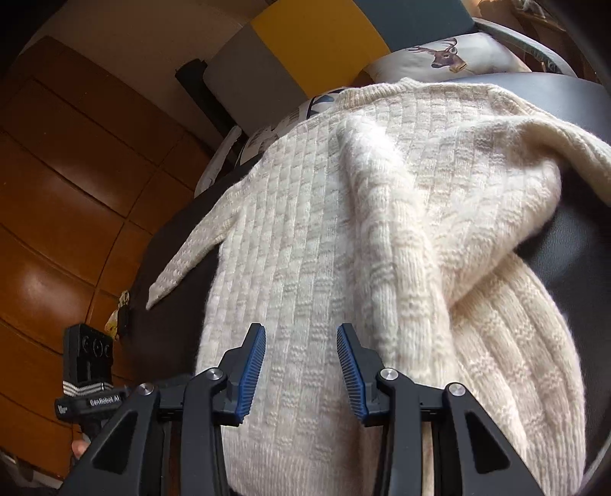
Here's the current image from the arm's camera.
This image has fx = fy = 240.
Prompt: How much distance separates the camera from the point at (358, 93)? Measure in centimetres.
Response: Roughly 27.9 centimetres.

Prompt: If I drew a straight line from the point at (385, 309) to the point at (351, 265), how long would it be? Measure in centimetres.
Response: That's roughly 7.0 centimetres.

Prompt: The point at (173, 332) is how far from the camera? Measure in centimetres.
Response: Looks like 38.1 centimetres.

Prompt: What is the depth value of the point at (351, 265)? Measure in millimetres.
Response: Roughly 196 millimetres.

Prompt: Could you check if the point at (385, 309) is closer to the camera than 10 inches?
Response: Yes.

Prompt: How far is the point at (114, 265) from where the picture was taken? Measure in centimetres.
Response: That's 91.4 centimetres.

